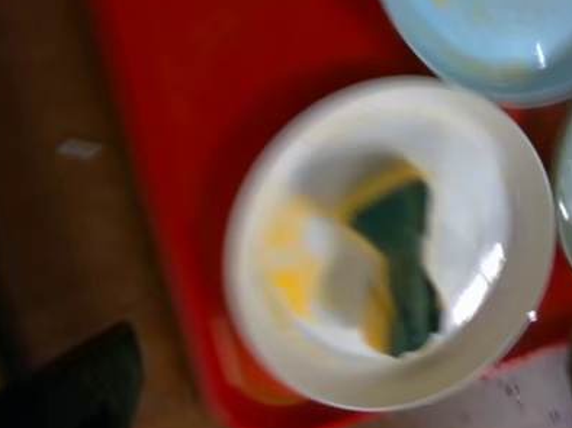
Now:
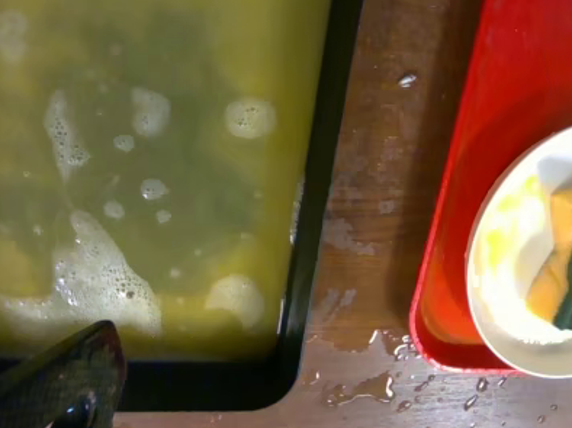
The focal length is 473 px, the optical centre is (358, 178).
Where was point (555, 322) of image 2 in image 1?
[389, 351]
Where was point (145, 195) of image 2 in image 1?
out of view
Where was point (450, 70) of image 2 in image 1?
[125, 115]
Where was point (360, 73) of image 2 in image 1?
[8, 163]
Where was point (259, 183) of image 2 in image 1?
out of view
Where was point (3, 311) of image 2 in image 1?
out of view
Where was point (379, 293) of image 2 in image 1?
[173, 388]
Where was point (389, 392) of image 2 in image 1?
out of view
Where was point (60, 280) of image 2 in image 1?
out of view
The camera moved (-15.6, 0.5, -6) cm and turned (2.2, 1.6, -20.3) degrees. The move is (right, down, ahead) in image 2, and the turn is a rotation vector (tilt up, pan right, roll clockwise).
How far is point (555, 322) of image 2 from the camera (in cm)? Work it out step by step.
In image 1: (389, 351)
Lens distortion: small
With the camera's turn undone = (389, 351) rotated by (-2.2, -1.6, 20.3) degrees = (310, 369)
Parallax in x = 310 − 555 = -245 px
Pixels from centre = 310 − 358 = -48 px
Depth = (focal length × move right − pixels from centre × move ahead) ÷ parallax = (473 × (-15.6) − (-48) × (-6)) ÷ (-245) = (-7378.8 − 288) ÷ (-245) = -7666.8 ÷ (-245) = 31.3 cm
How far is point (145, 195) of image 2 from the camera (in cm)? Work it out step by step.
In image 1: out of view, so can't triangulate
Depth ≈ 25.6 cm
